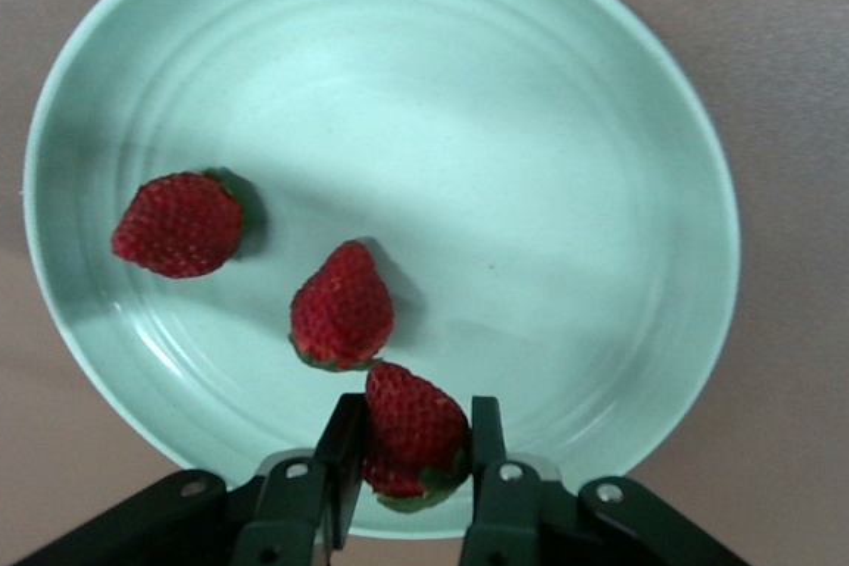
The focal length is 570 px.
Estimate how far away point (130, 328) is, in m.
0.186
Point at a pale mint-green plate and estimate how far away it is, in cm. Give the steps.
Location: (567, 140)
Edges: (24, 190), (734, 199)
Size in pixels = sqrt((734 - 24)**2 + (199 - 190)**2) = 710 px
Physical size ~ 18.7 cm
Depth = focal length * physical size / size in pixels = 570 * 18.7 / 710 = 15.0 cm
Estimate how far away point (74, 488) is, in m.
0.244
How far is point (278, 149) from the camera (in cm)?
16.8
